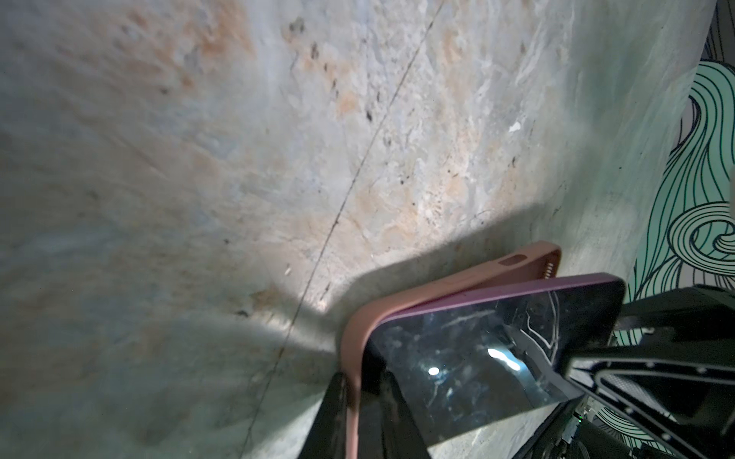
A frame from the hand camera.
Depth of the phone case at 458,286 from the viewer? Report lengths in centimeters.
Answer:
It's 10.9 cm away.
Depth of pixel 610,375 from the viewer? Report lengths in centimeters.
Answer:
It's 12.8 cm away.
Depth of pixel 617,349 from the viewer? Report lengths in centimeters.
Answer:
It's 12.9 cm away.
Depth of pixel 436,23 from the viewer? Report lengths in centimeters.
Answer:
It's 9.0 cm away.
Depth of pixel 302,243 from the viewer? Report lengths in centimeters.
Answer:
It's 7.8 cm away.
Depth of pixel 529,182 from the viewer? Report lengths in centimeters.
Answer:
It's 15.6 cm away.
